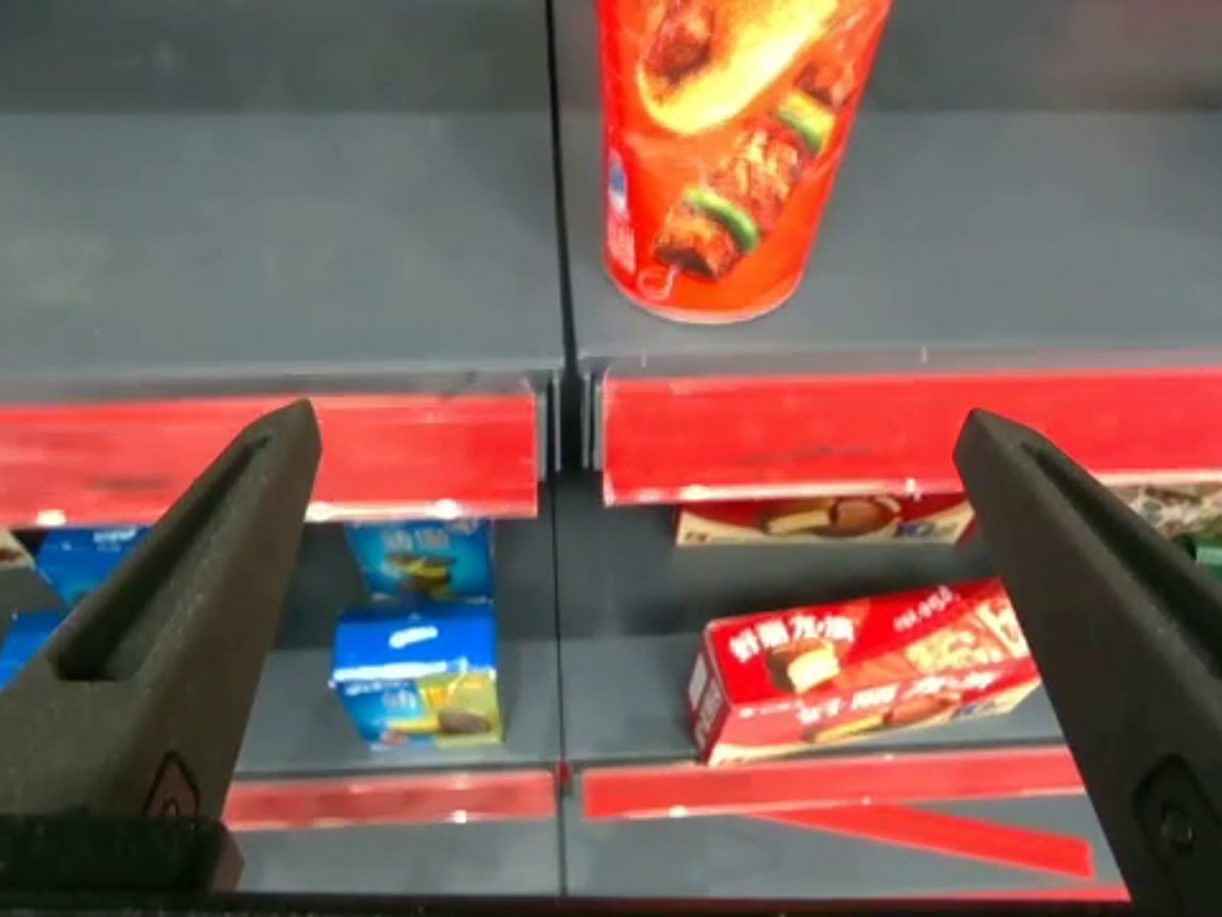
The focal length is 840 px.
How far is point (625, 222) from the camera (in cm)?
23.1
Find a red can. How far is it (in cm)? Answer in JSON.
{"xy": [729, 141], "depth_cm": 20.2}
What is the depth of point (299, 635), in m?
0.542
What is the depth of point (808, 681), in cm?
44.5
